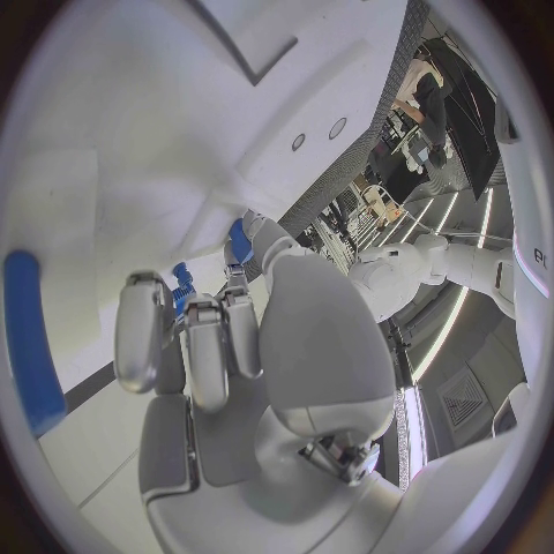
**Question:** Does the spot at pixel x=185, y=199 appear deeper in the image than the spot at pixel x=221, y=222?
**Answer:** no

**Question:** Find the depth of the spot at pixel x=214, y=229. (Unit: centimeters) Round it. Number only.
**Answer:** 13

**Question:** Quick one: depth of the spot at pixel x=260, y=192, in centimeters? Round it. Number only.
**Answer:** 13

**Question:** How much distance separates the camera from the spot at pixel x=262, y=162, in centimeters? Round it. Number only.
**Answer:** 10

**Question:** does the spot at pixel x=206, y=194 exceed 20 cm in distance from the camera
**Answer:** no

**Question:** Say the depth of the spot at pixel x=239, y=225. (Unit: centimeters) Round it. Number only.
**Answer:** 13

